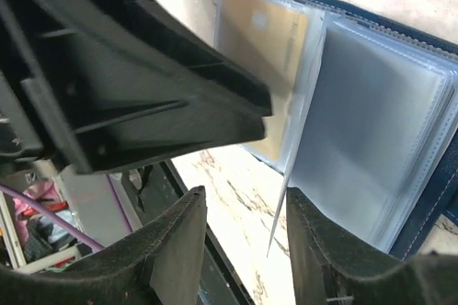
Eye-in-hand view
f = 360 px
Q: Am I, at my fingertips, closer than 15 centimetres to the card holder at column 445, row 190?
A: yes
